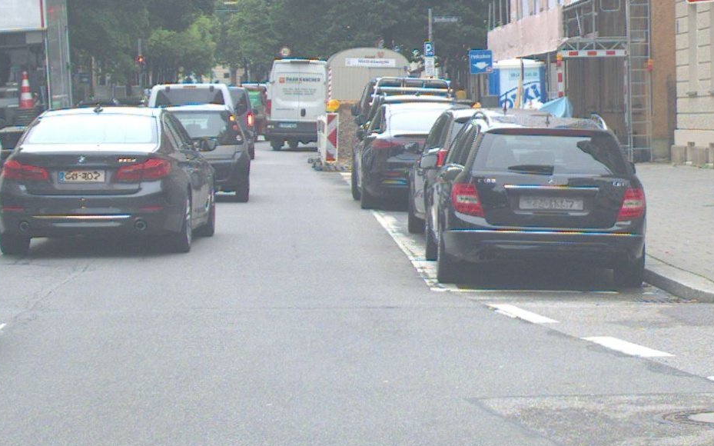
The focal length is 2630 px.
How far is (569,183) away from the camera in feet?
70.9

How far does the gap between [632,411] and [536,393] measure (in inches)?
43.9

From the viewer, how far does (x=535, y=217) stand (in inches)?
849

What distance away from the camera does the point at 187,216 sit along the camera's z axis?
24947mm

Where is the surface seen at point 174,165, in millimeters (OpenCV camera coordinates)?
(-1751, -545, 25337)

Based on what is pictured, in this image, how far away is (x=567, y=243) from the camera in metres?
21.5

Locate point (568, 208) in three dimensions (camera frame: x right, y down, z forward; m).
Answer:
(1.73, -0.11, 21.59)

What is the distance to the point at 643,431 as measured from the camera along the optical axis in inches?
480

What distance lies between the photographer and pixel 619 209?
21.5 meters

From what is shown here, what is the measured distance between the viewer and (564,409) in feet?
42.6

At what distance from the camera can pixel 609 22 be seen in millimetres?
68528

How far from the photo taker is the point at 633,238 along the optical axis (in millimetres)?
21514

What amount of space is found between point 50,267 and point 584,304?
20.4 feet

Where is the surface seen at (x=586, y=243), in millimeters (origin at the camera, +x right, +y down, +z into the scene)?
(1916, 172, 21976)
